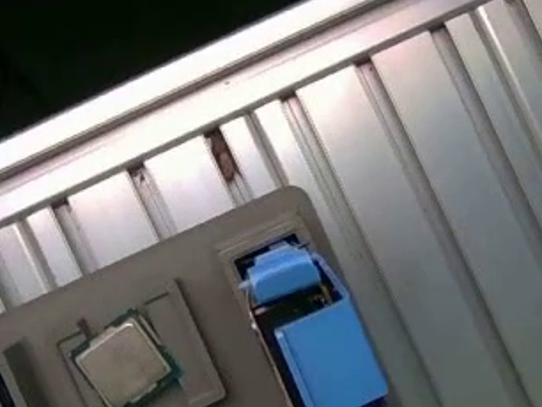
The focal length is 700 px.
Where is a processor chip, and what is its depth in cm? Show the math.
Position in the image: (126, 365)
Edge pixels: (93, 389), (158, 341)
Size in pixels = sqrt((158 - 93)^2 + (389 - 341)^2) = 81 px
True size ≈ 3.6 cm
Depth = focal length * true size / size in pixels = 700 * 3.6 / 81 = 31.1 cm
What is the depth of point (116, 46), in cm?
115.7
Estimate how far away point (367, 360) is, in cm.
17.5
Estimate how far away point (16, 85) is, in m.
1.154
